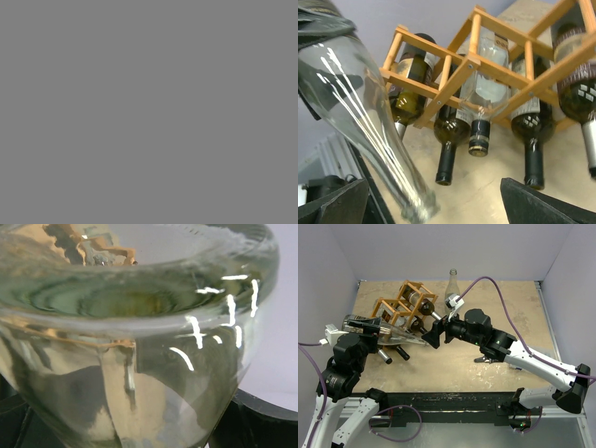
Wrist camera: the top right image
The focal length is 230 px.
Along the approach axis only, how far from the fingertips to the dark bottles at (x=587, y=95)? 15.8cm
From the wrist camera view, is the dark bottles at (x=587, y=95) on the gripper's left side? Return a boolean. False
